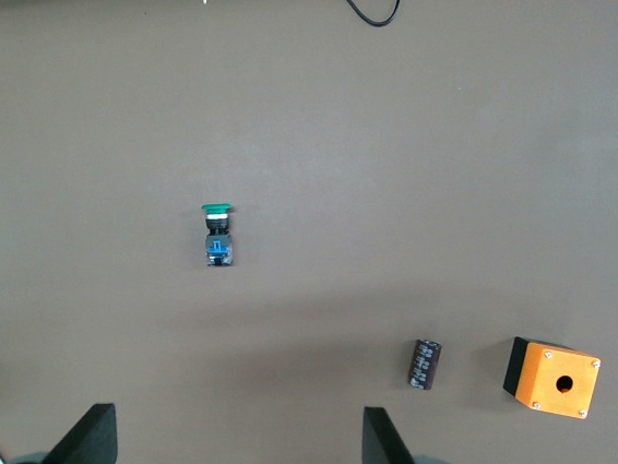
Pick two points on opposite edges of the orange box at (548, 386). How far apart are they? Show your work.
Actual span: about 8.2 cm
Edge pixels: (543, 411), (558, 346)
Span in the image = sqrt((558 - 543)^2 + (411 - 346)^2) = 67 px
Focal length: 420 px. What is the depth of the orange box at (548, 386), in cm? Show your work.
Distance from the camera = focal length * actual span / span in the image = 420 * 8.2 / 67 = 51.4 cm
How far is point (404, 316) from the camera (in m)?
0.574
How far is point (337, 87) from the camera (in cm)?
55.3
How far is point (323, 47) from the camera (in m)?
0.550
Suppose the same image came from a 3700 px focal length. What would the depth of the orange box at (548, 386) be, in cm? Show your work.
Distance from the camera = focal length * actual span / span in the image = 3700 * 8.2 / 67 = 452.8 cm
